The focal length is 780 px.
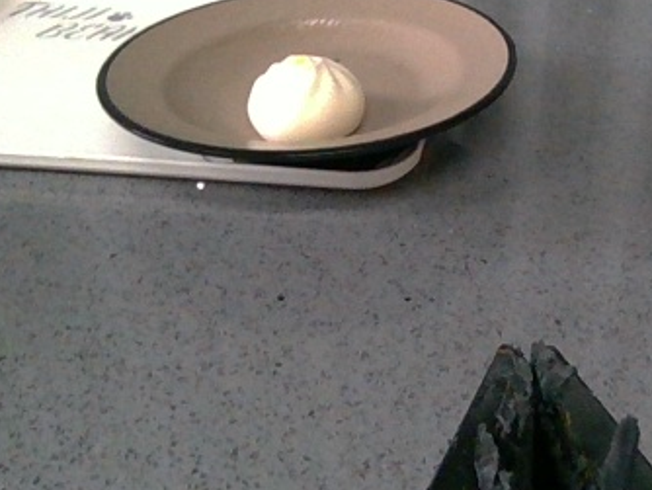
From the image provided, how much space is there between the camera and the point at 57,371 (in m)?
0.320

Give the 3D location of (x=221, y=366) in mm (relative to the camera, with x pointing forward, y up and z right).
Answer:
(312, -46, -39)

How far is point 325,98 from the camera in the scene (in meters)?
0.375

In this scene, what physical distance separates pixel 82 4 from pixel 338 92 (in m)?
0.370

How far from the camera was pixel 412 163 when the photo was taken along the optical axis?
0.409 m

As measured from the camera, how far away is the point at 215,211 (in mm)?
398

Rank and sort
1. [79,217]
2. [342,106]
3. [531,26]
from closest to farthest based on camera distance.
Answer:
1. [342,106]
2. [79,217]
3. [531,26]

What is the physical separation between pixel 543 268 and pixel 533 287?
0.014m

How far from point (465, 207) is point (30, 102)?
0.294 metres

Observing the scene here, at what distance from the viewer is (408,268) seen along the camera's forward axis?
13.74 inches

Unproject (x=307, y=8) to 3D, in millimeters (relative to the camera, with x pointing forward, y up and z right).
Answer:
(513, 156, -12)

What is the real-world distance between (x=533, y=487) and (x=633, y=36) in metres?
0.538

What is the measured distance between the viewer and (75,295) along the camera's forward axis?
356mm

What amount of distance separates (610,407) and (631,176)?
6.51 inches

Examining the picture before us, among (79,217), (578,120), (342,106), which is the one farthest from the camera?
(578,120)

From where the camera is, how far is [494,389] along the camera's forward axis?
0.282 feet

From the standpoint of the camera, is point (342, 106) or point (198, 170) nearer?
point (342, 106)

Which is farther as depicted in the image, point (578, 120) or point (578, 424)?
point (578, 120)

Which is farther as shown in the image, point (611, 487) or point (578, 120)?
point (578, 120)

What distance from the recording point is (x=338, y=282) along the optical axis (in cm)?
34.6

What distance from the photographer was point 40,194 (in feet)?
1.402

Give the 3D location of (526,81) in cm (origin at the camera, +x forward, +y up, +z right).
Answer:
(49.8, 10.9, 13.2)

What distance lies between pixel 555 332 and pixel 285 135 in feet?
0.518
